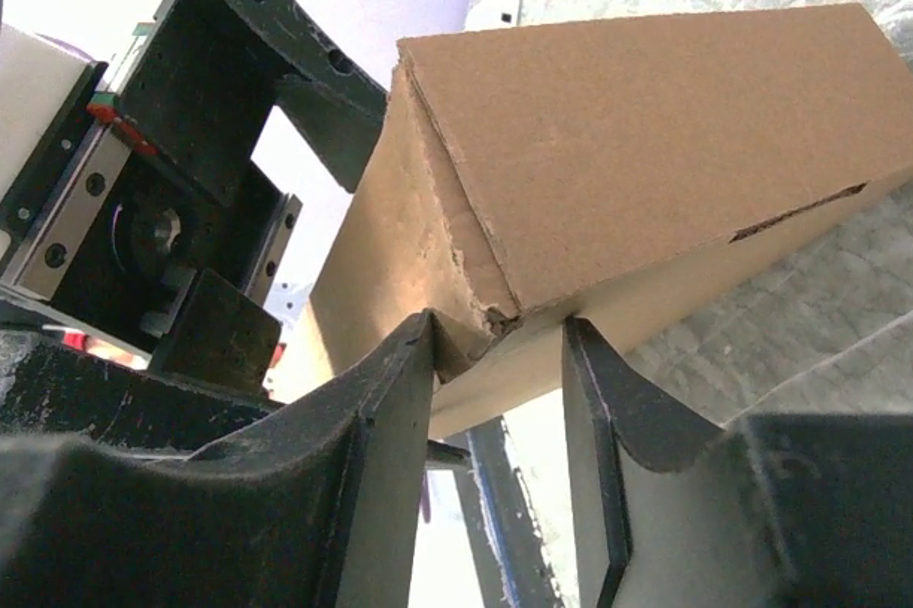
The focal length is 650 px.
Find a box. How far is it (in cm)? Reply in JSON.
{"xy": [616, 157], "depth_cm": 14.8}
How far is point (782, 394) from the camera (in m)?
0.269
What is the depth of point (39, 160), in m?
0.149
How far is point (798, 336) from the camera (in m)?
0.265
